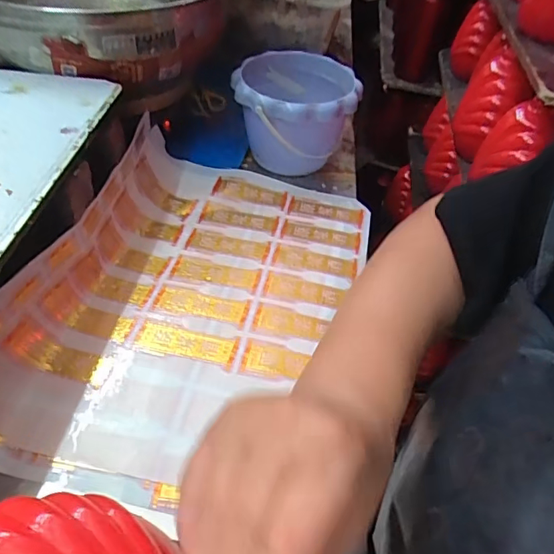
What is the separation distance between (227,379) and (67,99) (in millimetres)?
315

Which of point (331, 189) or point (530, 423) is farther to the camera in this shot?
point (331, 189)

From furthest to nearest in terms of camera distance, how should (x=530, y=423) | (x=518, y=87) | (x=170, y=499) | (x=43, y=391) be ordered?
1. (x=518, y=87)
2. (x=43, y=391)
3. (x=170, y=499)
4. (x=530, y=423)

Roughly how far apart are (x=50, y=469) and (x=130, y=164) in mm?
324

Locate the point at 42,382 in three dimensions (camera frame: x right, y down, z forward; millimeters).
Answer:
(-196, 88, 415)

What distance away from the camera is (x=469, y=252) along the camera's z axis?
0.33 metres

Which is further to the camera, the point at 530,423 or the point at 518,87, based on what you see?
the point at 518,87

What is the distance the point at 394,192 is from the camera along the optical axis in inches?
47.90

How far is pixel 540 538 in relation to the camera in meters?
0.19

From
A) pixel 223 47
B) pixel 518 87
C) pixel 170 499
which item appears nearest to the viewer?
pixel 170 499

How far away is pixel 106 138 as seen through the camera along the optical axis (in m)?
0.50

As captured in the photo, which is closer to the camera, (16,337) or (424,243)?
(424,243)

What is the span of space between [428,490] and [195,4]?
53.1 cm

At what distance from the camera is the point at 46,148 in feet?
1.42

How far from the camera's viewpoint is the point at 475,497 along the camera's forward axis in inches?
8.90

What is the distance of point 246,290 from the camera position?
511 millimetres

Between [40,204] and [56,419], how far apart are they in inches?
6.74

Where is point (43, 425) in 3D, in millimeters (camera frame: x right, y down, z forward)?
(-185, 117, 391)

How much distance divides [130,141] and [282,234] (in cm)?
20.0

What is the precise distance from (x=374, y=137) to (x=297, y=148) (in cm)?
70.4

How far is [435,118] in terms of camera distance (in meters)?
1.04

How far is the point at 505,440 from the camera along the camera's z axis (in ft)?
0.74

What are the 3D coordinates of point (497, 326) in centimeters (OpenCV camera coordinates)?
(12.0, 2.7, 27.0)
